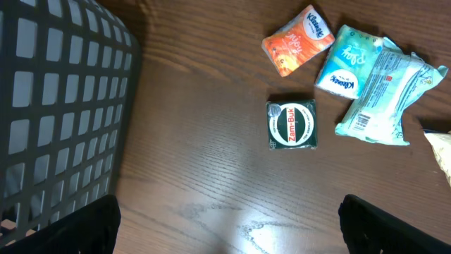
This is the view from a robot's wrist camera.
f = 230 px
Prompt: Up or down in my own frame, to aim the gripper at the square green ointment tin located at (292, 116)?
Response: down

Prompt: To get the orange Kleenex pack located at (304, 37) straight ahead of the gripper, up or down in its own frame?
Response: up

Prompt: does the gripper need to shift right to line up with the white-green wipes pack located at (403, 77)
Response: yes

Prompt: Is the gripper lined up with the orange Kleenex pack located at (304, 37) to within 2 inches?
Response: no

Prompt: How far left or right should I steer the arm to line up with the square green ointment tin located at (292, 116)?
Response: 3.2 inches right

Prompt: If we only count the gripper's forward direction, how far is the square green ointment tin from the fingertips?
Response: 7.8 inches

